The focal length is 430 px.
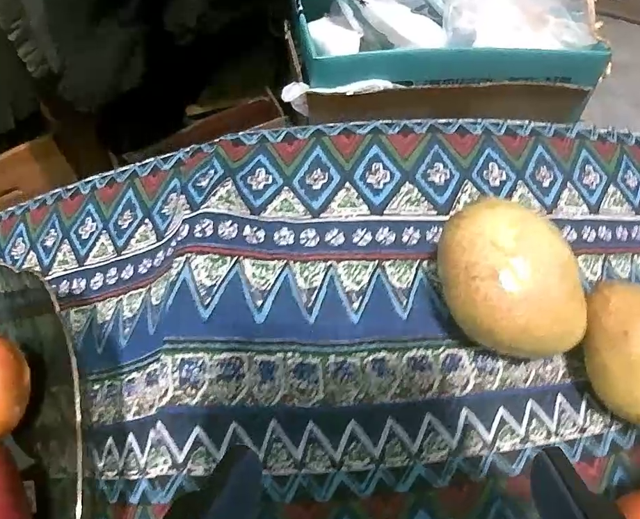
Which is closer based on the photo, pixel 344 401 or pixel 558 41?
pixel 344 401

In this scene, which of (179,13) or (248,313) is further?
(179,13)

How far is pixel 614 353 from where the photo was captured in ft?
0.509

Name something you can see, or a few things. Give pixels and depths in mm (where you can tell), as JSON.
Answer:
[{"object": "dark glass plate", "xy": [49, 355]}, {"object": "teal box", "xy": [452, 55], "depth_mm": 382}, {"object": "blue zigzag cloth", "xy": [326, 355], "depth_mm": 200}]

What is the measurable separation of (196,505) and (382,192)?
0.206 metres

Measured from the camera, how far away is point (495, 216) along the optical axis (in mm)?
171

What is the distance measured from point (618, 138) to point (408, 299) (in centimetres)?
20.9

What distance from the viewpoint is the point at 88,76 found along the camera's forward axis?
42.7cm

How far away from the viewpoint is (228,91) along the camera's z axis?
754mm

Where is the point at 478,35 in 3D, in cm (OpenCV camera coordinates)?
(16.3, -26.2, 41.4)

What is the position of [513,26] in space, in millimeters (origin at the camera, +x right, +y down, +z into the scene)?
(205, -284, 409)

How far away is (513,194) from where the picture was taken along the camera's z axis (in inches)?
9.75

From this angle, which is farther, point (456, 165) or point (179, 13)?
point (179, 13)

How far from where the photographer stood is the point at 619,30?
116.4cm

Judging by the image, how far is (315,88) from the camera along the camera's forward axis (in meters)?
0.413

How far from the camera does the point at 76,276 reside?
0.261m

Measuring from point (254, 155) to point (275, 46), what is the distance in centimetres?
46.8

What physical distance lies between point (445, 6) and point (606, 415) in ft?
1.473
